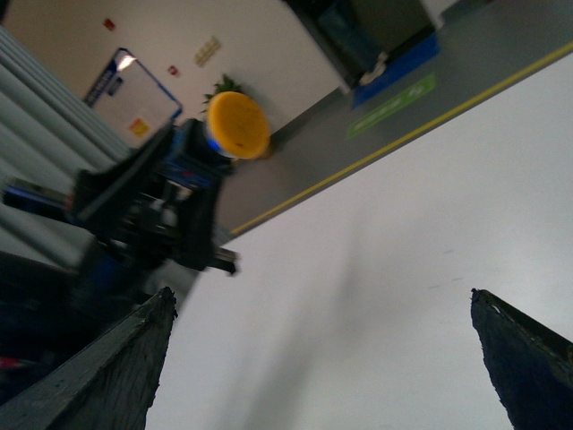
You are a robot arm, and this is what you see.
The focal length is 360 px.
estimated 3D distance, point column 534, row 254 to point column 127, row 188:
13.3 inches.
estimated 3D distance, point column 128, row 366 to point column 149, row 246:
7.7 inches.
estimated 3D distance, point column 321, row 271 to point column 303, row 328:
3.8 inches.
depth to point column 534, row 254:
12.4 inches.
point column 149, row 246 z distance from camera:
10.2 inches.
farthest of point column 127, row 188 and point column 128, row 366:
Point column 127, row 188.
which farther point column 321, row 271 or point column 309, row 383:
Point column 321, row 271.
